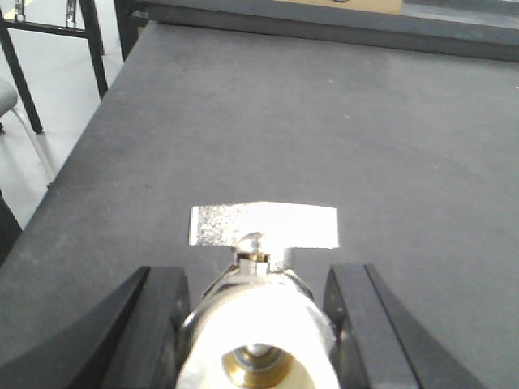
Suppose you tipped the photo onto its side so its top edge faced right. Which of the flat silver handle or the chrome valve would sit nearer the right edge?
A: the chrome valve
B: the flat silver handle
B
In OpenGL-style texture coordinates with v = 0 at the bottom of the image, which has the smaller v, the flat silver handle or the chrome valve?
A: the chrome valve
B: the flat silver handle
A
